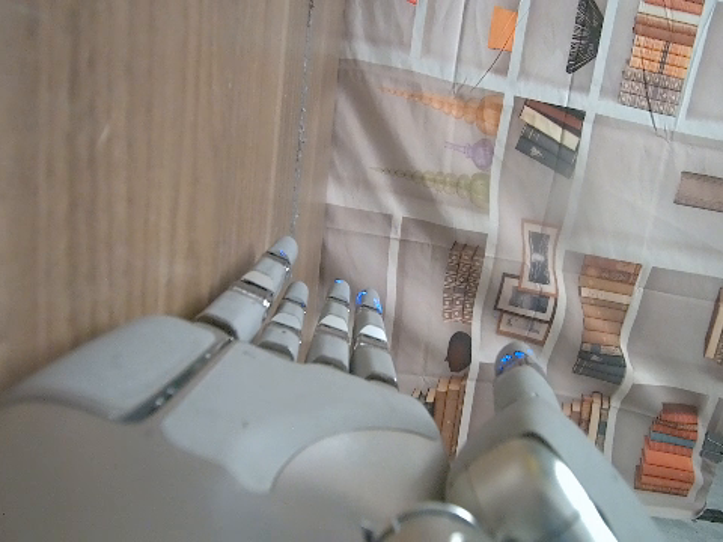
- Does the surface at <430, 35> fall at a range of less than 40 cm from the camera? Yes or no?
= No.
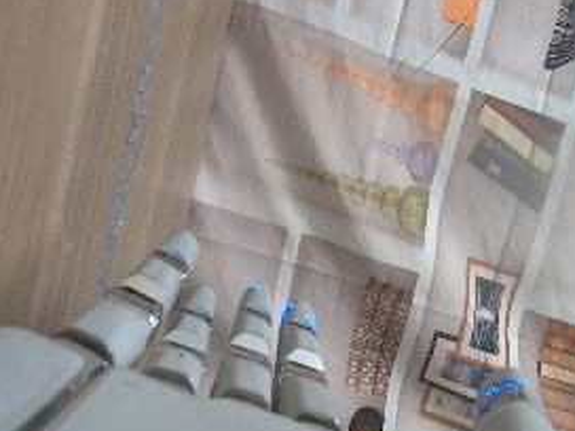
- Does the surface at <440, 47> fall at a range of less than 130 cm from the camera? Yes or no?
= Yes.
